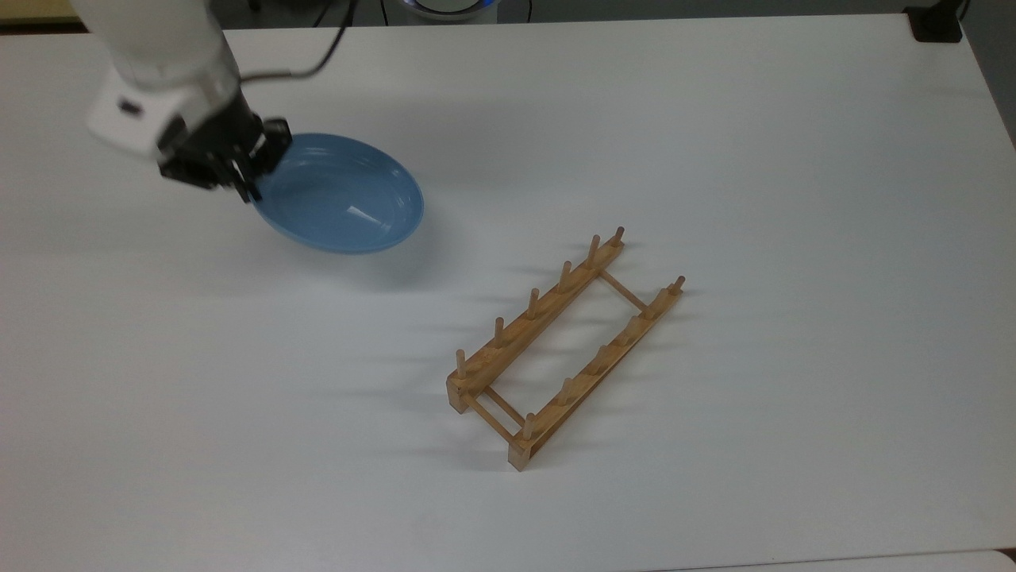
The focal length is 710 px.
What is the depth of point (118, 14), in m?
0.477
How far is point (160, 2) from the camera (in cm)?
48.4
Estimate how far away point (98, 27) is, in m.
0.491
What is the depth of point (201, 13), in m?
0.526
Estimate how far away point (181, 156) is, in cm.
66.6
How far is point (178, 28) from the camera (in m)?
0.509
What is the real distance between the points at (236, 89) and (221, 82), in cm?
4.0
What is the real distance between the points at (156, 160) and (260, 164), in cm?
16.8
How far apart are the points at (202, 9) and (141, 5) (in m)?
0.056
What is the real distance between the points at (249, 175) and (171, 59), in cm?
20.5
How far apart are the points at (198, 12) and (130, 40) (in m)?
0.051
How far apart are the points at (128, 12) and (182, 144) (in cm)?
16.6
